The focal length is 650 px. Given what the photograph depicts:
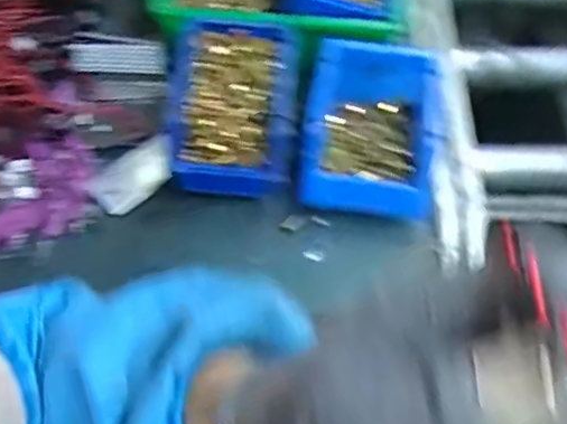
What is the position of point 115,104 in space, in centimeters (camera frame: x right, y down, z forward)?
(-16.3, -10.5, 63.1)

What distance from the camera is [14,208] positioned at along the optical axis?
1.835 ft

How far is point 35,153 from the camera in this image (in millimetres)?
583

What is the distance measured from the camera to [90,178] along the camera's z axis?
58.4 centimetres

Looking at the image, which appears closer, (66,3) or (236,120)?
(236,120)

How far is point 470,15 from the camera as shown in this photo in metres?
0.901

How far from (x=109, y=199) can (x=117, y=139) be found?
0.230 feet

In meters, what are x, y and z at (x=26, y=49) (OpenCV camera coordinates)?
(-0.250, -0.158, 0.629)

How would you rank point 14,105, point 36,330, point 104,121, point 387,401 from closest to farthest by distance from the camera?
point 387,401
point 36,330
point 14,105
point 104,121

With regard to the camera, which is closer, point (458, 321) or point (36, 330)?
point (458, 321)

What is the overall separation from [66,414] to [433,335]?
188 millimetres

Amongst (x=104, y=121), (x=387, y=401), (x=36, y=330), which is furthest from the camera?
(x=104, y=121)

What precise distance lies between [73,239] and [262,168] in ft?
0.575

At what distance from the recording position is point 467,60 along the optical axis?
2.471 feet

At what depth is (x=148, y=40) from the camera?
2.180ft

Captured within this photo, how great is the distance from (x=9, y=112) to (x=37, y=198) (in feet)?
0.263

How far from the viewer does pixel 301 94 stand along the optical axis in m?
0.595

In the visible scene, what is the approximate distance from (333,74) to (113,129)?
0.214 metres

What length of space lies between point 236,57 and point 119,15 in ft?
0.589

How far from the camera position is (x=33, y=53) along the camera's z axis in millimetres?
629

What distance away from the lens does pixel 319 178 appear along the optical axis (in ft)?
1.829

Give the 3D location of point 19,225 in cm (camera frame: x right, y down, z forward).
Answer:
(-22.8, 1.2, 55.8)
